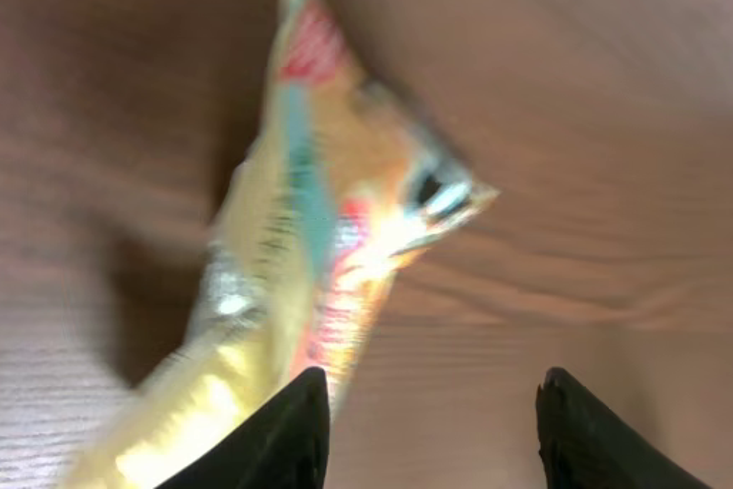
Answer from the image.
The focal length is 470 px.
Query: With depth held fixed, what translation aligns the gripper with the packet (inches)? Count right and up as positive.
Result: [-0.9, 0.9]
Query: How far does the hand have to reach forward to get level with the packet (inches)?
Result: 2.5
